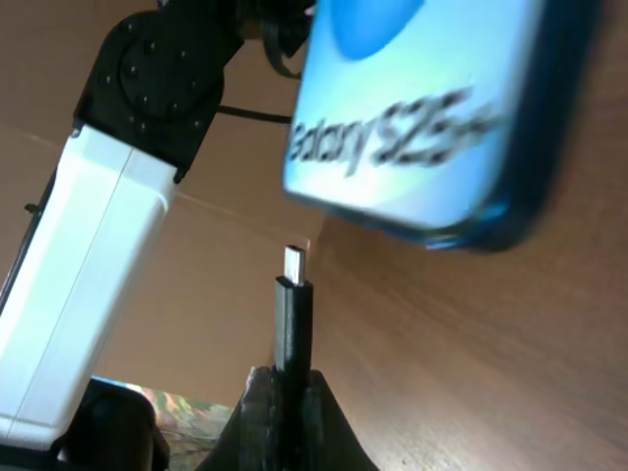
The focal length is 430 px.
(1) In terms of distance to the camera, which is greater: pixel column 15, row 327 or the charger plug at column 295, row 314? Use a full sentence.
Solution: In terms of distance to the camera, between pixel column 15, row 327 and the charger plug at column 295, row 314 the larger belongs to pixel column 15, row 327.
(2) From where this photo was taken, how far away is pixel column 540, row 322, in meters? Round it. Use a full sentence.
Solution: Pixel column 540, row 322 sits 0.39 meters from the camera.
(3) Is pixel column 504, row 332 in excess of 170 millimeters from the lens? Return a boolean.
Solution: True
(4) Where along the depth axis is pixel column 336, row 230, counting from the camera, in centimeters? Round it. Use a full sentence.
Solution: The estimated depth of pixel column 336, row 230 from the camera is 84 centimeters.
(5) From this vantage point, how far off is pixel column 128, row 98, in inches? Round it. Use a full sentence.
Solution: The z-distance from the camera to pixel column 128, row 98 is 8 inches.
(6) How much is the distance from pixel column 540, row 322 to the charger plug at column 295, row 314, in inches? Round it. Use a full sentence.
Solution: The distance separating pixel column 540, row 322 and the charger plug at column 295, row 314 is roughly 15 inches.
